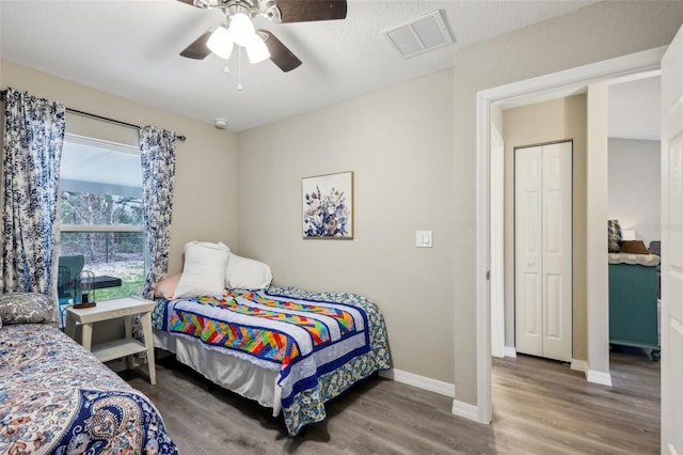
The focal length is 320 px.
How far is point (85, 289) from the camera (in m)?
2.709
